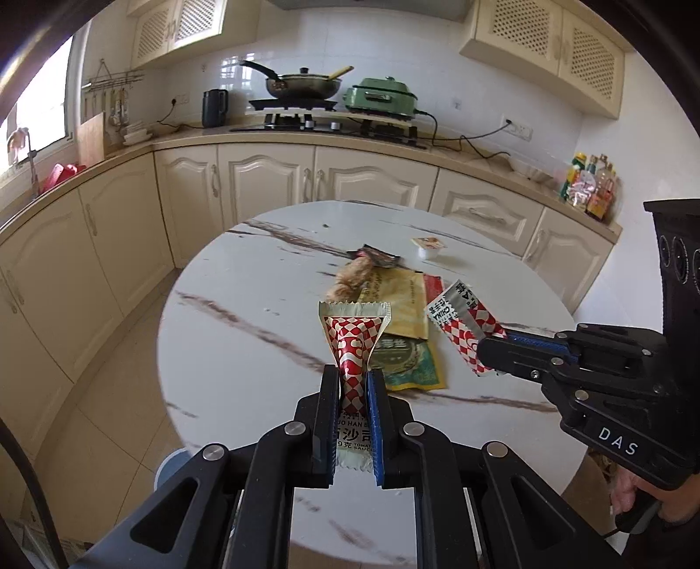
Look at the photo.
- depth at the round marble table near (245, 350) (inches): 10.1
